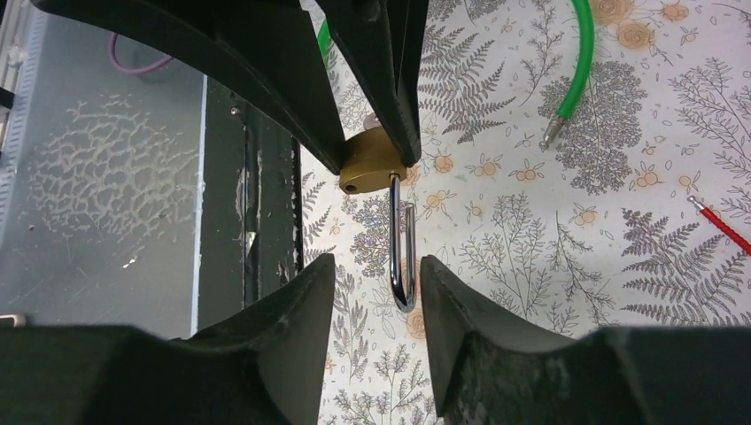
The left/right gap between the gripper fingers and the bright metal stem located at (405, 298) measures 11 millimetres right.
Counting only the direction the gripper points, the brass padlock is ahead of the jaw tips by 40 millimetres.
